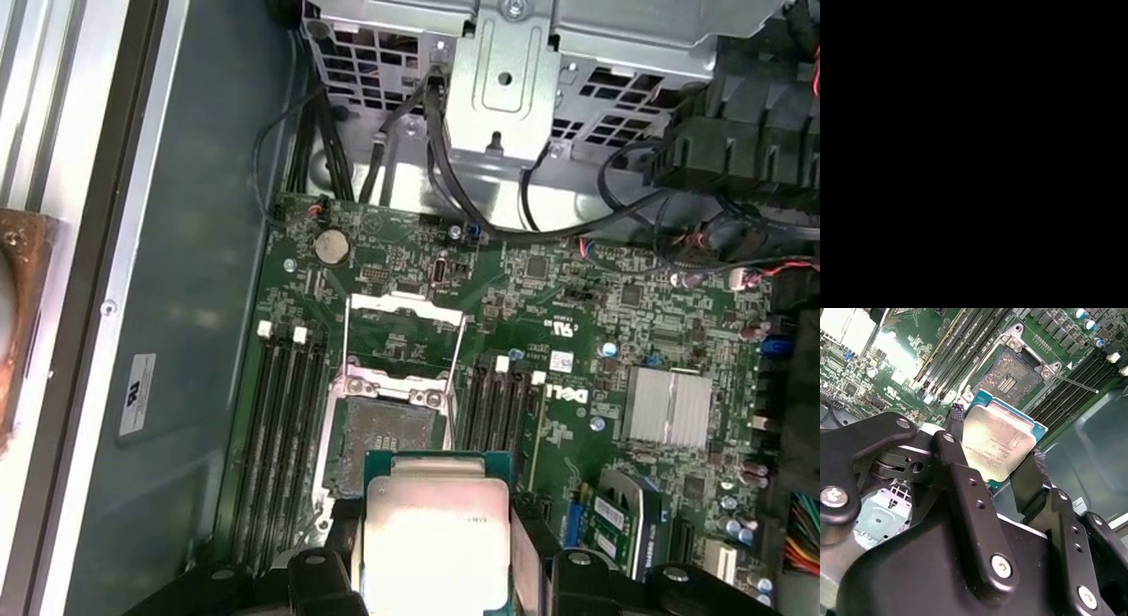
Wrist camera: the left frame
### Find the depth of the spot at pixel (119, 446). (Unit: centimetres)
It's about 18.3 centimetres away.

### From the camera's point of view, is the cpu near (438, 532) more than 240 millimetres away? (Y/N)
N

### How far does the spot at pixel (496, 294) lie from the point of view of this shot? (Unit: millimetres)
Maybe 304 millimetres.

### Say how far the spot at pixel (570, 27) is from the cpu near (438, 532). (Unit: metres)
The distance is about 0.222 metres.

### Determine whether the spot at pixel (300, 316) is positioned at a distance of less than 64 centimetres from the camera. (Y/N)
Y

